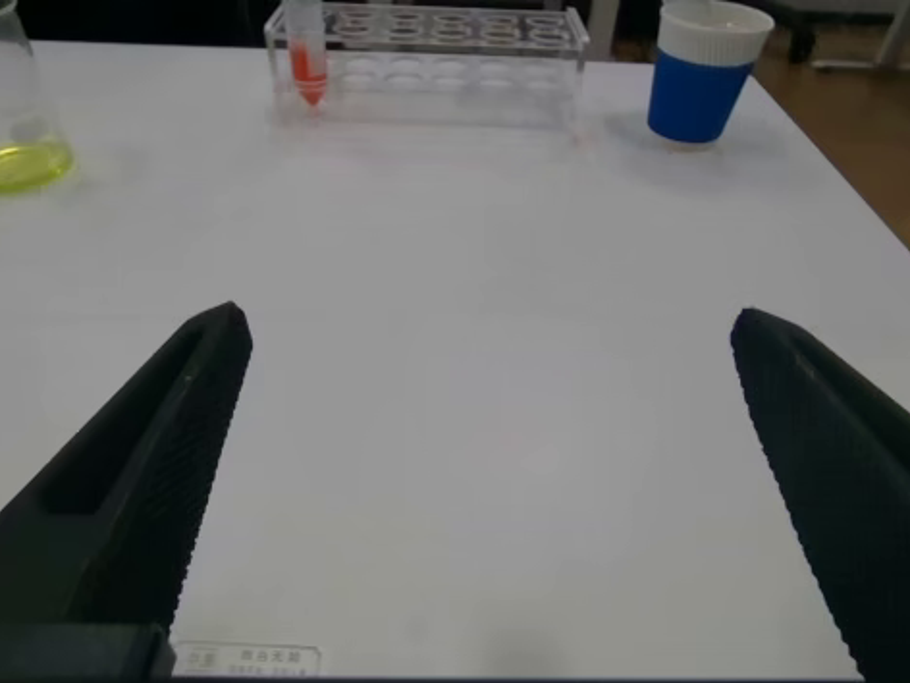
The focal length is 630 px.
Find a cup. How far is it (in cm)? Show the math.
Pixel: (712, 31)
Opposite edges: (656, 65), (747, 78)
Apparent span = √((747 − 656)² + (78 − 65)²) = 92 px
Physical span ≈ 6.5 cm
Depth = focal length × physical span ÷ apparent span = 630 × 6.5 ÷ 92 = 44.5 cm
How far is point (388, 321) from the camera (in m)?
0.340
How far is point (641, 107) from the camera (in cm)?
54.4
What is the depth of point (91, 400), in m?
0.294
